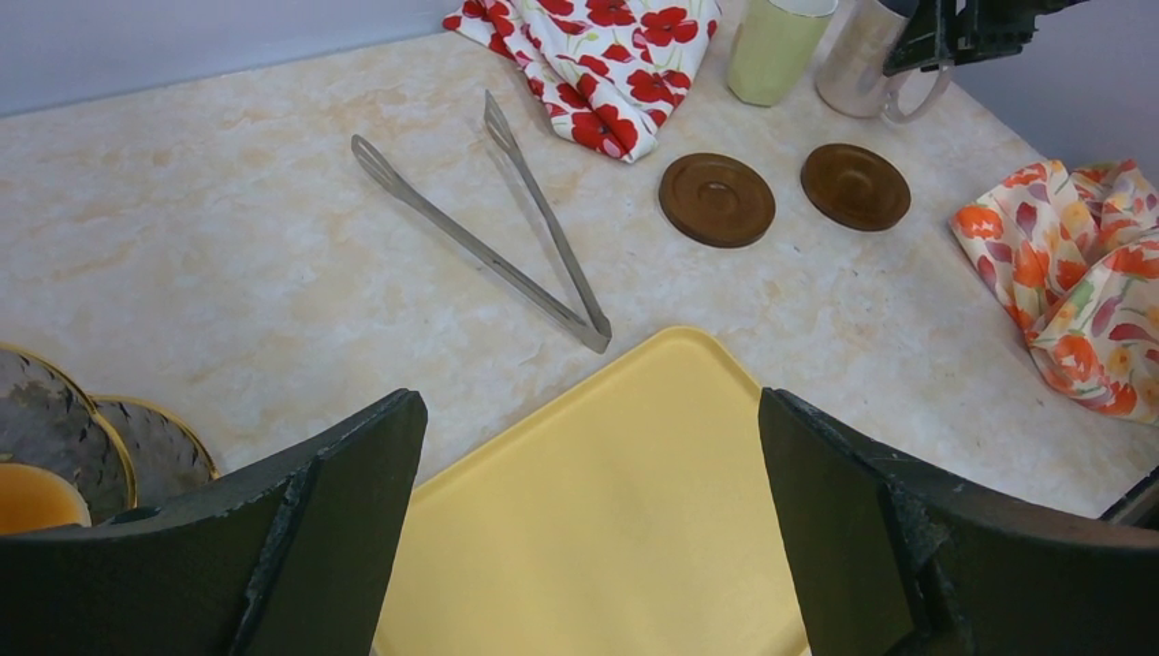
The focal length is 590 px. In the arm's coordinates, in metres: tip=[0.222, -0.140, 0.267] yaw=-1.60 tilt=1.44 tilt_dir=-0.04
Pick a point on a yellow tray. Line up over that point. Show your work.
Yellow tray: at (589, 547)
Where the gripper would land: (537, 583)
Gap right in the picture: about 0.031 m
Gap up in the picture: about 0.023 m
Picture right, in the arm's axes = (cos(yaw), sin(yaw)) = (cos(-1.60), sin(-1.60)) = (-0.029, -1.000)
Picture up, in the arm's axes = (-sin(yaw), cos(yaw)) = (1.000, -0.029)
Move = gap right * picture right + gap up * picture up = 0.031 * (-0.029, -1.000) + 0.023 * (1.000, -0.029) = (0.022, -0.032) m
New position = tip + move = (0.222, -0.140) + (0.022, -0.032) = (0.244, -0.172) m
Distance to move = sqrt(0.022^2 + (-0.032)^2) = 0.039 m
Lined up already (within 0.02 m)? 0.039 >= 0.02, so no
